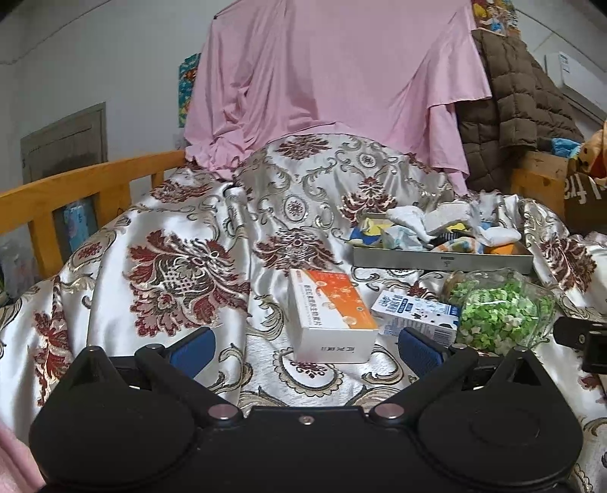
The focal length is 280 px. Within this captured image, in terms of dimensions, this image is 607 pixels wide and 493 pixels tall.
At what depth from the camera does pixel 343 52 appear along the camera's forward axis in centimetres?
96.2

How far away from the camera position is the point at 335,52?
96.1 centimetres

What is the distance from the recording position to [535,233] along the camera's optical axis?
0.47m

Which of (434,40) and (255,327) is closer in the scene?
(255,327)

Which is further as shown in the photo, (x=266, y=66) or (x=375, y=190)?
(x=266, y=66)

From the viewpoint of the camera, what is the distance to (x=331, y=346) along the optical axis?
0.26m

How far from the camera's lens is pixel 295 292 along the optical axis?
0.997ft

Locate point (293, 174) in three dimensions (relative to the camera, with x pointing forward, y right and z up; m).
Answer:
(0.714, -0.034, 0.228)

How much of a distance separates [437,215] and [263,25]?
1139mm

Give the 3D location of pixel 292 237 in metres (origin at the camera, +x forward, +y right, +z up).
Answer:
(0.543, -0.028, 0.047)

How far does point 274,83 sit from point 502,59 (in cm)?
90.5

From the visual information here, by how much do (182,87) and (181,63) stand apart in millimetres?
136

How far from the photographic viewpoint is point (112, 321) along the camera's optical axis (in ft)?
0.66

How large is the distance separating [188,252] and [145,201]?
185 mm

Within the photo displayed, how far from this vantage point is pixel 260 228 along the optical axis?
23.23 inches

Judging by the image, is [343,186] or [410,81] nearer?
[343,186]

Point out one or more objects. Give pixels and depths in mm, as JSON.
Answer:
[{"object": "bedspread", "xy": [182, 266], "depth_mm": 289}, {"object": "orange-and-white medicine box", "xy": [330, 314], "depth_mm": 275}]

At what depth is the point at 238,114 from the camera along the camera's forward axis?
1.06 metres
